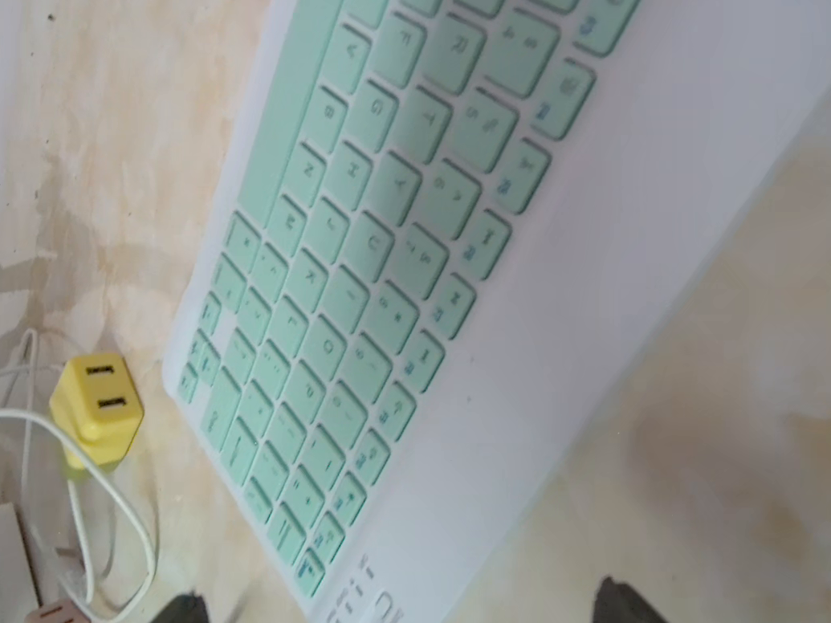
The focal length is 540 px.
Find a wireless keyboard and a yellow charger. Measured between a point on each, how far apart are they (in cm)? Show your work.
Wireless keyboard: pixel (556, 44), depth: about 12.2 cm
Yellow charger: pixel (96, 405), depth: about 25.8 cm
Gap across the image: about 20.4 cm
Depth gap = 25.8 - 12.2 = 13.6 cm
Total distance = sqrt(gap across the image^2 + depth gap^2) = sqrt(20.4^2 + 13.6^2) = 24.5 cm
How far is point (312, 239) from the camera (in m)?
0.179
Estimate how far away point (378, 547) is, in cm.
16.5
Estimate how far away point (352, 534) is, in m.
0.173
